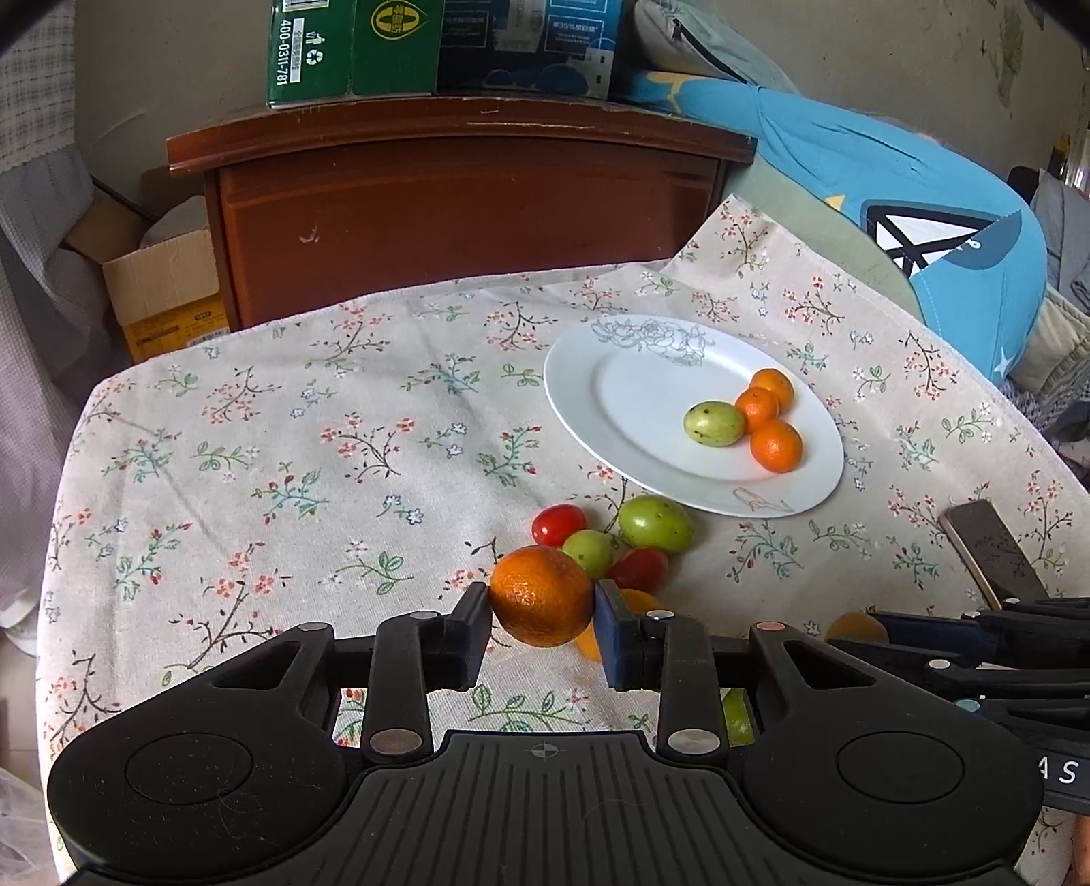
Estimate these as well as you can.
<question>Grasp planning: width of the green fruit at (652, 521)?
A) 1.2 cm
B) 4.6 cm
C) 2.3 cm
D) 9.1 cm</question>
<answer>C</answer>
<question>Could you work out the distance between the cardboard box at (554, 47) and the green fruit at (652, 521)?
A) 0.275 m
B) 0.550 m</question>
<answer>B</answer>
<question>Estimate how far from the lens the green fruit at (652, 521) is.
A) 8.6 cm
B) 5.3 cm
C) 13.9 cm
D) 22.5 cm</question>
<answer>D</answer>
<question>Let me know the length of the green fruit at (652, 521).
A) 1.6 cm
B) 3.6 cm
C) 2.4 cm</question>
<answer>B</answer>
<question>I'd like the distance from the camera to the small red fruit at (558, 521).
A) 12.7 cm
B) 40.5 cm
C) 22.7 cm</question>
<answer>C</answer>
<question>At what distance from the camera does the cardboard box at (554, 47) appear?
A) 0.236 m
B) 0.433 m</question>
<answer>B</answer>
